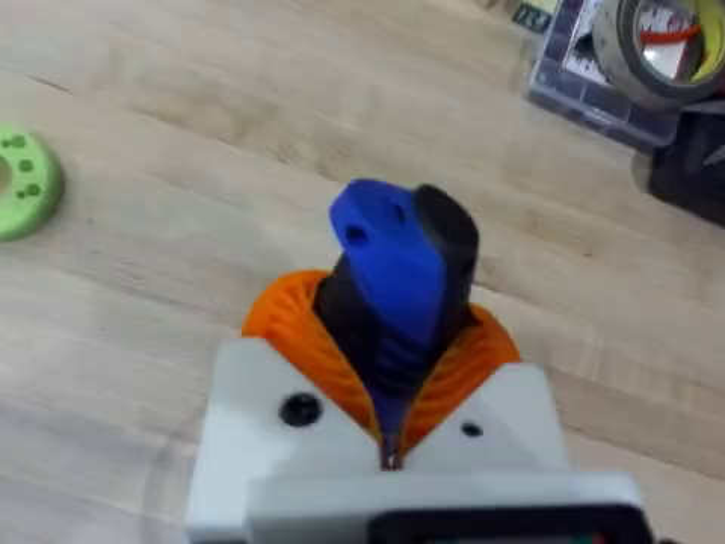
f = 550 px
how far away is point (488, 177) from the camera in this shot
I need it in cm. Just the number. 46.9
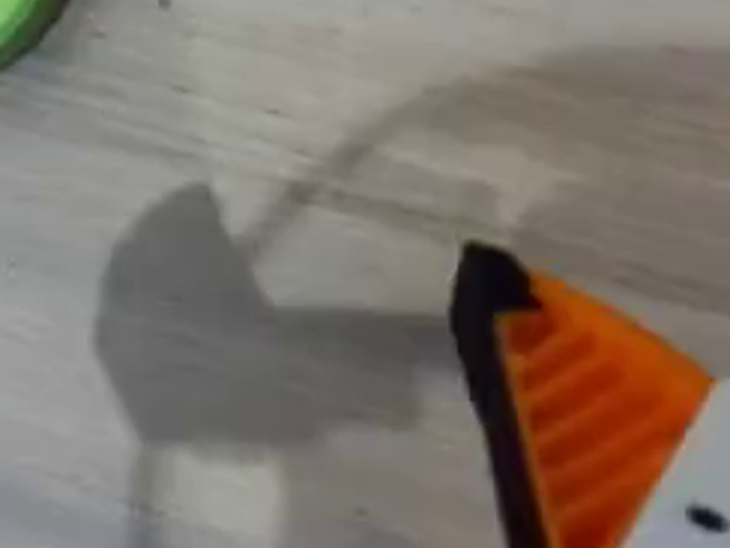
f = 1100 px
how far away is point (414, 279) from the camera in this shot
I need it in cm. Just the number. 29.0
